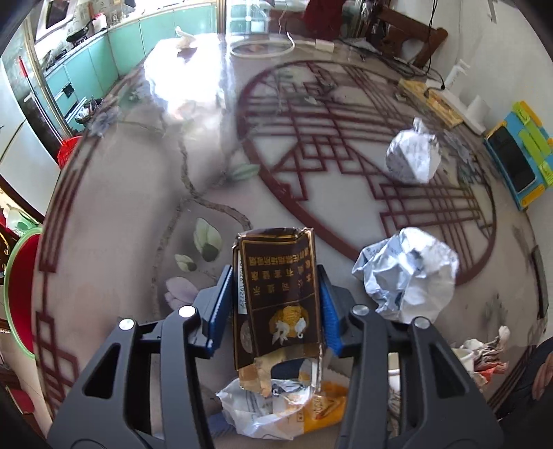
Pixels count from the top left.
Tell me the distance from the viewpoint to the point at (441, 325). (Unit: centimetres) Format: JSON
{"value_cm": 12.5}
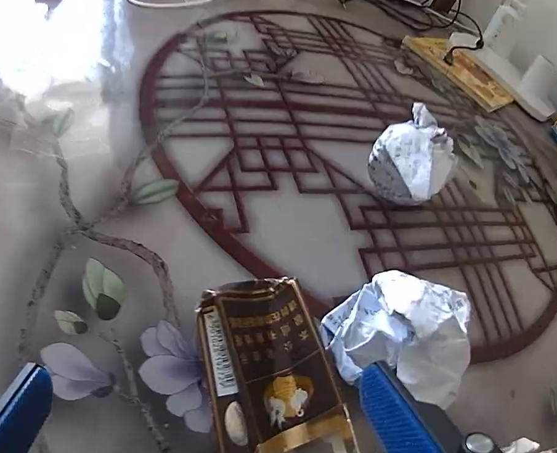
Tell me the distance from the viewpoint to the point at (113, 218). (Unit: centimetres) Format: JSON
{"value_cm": 19.0}
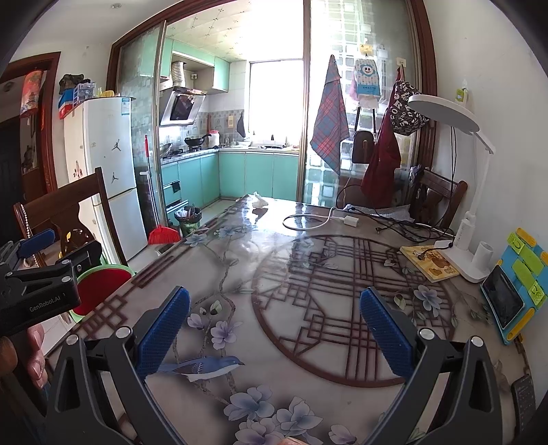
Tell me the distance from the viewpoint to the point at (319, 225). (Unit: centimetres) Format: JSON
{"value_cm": 61.6}
